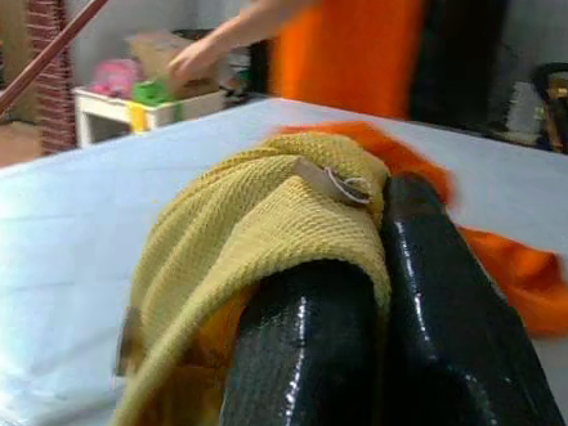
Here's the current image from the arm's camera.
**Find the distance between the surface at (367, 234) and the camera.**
The camera is 0.068 m from the surface at (367, 234).

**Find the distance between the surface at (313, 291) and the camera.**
The camera is 0.059 m from the surface at (313, 291).

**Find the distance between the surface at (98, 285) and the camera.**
The camera is 0.370 m from the surface at (98, 285).

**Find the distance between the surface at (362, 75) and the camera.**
The camera is 0.955 m from the surface at (362, 75).

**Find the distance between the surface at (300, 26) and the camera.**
The camera is 0.935 m from the surface at (300, 26).

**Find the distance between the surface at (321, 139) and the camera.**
The camera is 0.090 m from the surface at (321, 139).

